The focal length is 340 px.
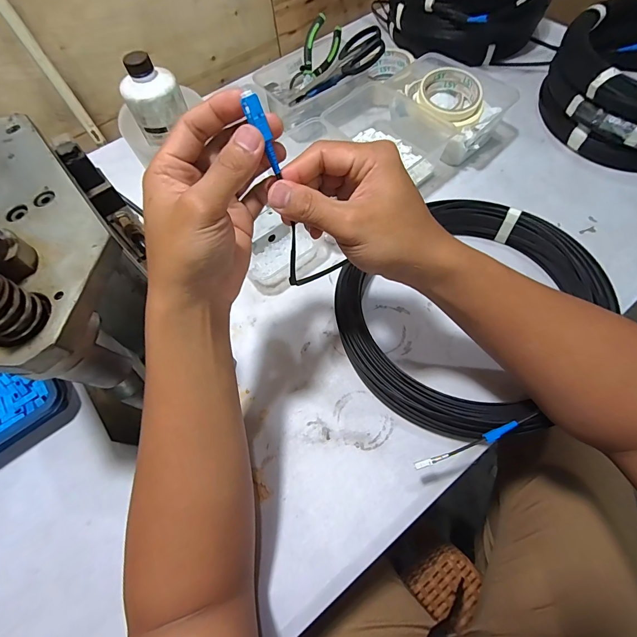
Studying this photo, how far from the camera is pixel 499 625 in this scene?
15.39 inches

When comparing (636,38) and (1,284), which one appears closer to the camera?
(1,284)

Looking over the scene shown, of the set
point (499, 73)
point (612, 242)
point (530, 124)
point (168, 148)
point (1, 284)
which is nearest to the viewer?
point (1, 284)

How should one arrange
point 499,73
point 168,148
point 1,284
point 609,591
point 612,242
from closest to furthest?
point 1,284
point 168,148
point 609,591
point 612,242
point 499,73

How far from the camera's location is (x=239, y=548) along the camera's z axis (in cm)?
26.2

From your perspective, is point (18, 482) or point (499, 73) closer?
point (18, 482)

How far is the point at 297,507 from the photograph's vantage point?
338 millimetres

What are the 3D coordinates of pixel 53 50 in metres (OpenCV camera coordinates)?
(-0.435, -0.440, 0.588)

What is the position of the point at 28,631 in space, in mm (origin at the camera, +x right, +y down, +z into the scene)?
(-254, 275, 305)

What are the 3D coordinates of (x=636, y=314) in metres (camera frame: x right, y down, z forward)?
(1.084, -0.014, 1.145)

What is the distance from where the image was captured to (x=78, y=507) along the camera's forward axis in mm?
349

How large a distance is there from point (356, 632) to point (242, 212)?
46.0cm

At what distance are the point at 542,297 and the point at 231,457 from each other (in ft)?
0.871

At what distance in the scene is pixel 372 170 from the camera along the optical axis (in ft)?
0.761

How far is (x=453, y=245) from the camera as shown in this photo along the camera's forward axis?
242 mm

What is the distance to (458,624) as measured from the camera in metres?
0.474

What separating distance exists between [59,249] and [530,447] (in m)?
0.594

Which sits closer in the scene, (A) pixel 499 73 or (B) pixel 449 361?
(B) pixel 449 361

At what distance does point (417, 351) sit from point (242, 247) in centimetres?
24.0

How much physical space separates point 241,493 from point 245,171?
9.41 inches

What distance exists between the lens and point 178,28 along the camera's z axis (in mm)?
674

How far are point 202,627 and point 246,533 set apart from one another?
61 millimetres

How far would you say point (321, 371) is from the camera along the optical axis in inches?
15.98
